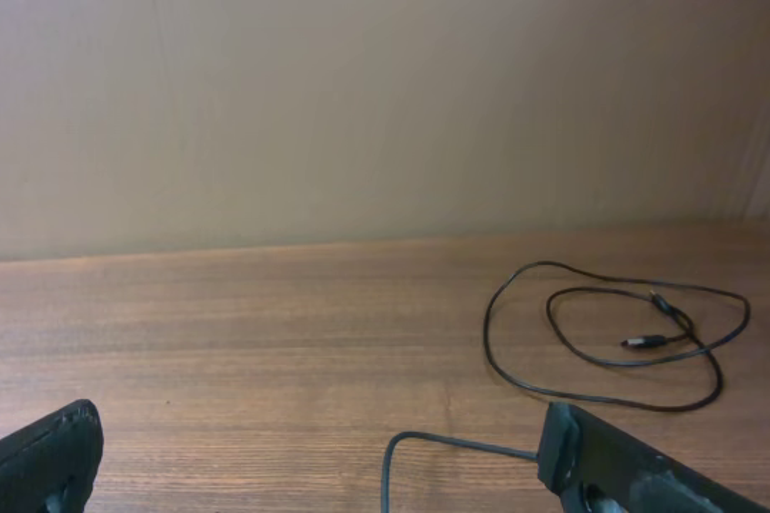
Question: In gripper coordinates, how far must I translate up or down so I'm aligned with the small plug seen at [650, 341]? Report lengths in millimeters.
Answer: Move the gripper 154 millimeters down.

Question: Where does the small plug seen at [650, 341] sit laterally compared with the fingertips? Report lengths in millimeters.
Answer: 269 millimeters right, more or less.

